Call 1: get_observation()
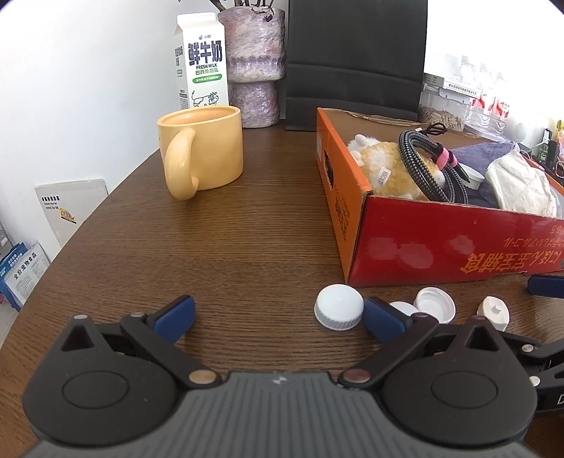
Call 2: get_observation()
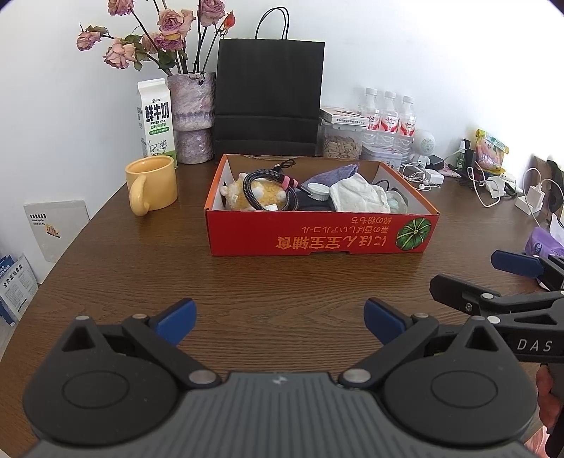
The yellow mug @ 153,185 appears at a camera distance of 16.2 inches.
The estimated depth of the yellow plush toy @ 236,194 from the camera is 14.2 inches.
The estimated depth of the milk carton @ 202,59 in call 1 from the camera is 13.4 inches.
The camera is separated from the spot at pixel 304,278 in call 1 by 7.0 inches.
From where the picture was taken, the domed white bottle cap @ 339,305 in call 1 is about 5.8 inches away.
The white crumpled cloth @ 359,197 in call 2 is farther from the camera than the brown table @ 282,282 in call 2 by 2.7 inches.
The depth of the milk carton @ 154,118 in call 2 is 20.2 inches.
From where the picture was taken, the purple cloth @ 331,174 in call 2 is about 17.8 inches away.
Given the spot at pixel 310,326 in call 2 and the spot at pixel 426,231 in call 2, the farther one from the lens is the spot at pixel 426,231 in call 2.
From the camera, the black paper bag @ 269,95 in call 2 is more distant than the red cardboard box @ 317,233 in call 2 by 9.1 inches.
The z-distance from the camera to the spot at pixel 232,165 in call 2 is 19.6 inches.
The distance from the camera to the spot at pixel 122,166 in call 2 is 28.8 inches.
